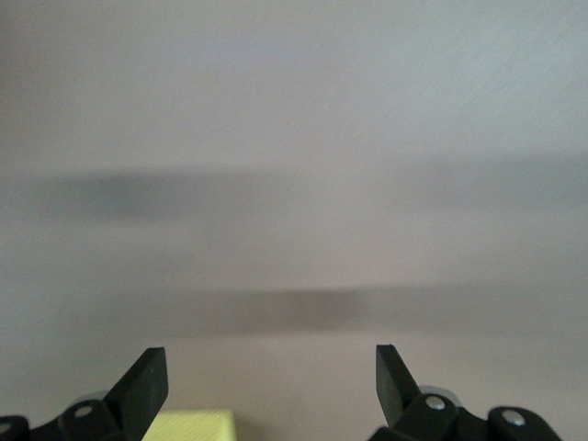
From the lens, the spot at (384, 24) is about 193 mm away.
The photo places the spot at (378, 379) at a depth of 145 mm.
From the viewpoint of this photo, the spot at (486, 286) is 225 mm away.
